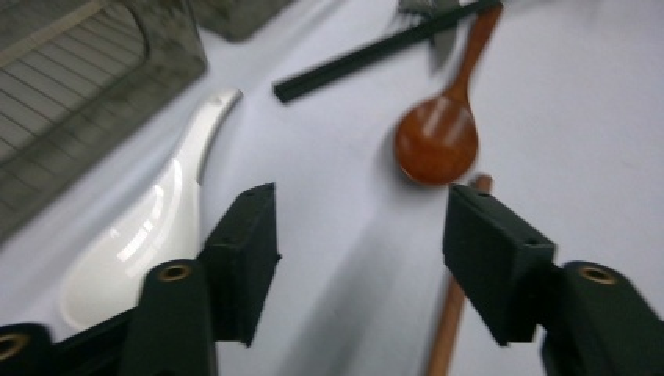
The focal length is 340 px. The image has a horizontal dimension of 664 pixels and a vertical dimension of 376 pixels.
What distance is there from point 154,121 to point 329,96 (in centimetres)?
9.8

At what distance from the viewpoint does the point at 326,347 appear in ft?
0.432

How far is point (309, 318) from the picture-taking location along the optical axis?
0.449ft

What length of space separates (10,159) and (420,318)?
0.172 m

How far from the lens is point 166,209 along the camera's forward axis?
0.483 ft

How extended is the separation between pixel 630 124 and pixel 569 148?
48mm

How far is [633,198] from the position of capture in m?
0.173

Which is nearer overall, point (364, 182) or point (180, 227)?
point (180, 227)

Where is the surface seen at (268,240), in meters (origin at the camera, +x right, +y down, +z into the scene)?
(-0.016, 0.013, 0.087)

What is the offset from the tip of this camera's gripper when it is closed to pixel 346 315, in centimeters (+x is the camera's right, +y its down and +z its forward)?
(-0.4, 4.4, 2.4)

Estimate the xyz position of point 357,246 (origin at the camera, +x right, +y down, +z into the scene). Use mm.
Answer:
(11, 26, 153)

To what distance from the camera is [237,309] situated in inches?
2.70

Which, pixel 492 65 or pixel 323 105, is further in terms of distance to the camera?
pixel 492 65

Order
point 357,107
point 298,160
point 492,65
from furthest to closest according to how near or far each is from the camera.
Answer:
point 492,65 → point 357,107 → point 298,160

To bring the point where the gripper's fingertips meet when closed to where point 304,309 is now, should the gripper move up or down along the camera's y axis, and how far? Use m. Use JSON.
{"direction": "down", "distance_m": 0.042}

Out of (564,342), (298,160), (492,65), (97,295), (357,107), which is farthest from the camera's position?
(492,65)

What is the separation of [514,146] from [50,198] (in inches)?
9.14

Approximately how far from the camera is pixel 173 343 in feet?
0.162

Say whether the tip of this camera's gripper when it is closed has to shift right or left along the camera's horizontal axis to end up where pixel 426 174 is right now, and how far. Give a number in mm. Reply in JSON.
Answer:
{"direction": "right", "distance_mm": 33}

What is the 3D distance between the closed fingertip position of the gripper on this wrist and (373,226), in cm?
4.7

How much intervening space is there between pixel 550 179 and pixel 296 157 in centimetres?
13.3

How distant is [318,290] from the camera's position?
14.2cm

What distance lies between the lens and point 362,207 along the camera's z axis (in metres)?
0.163

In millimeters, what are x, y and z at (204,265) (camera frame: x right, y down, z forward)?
(-26, 15, 68)

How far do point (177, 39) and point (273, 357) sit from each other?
0.517 feet

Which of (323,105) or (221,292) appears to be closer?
(221,292)

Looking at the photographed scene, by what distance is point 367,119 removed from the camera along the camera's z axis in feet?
0.627
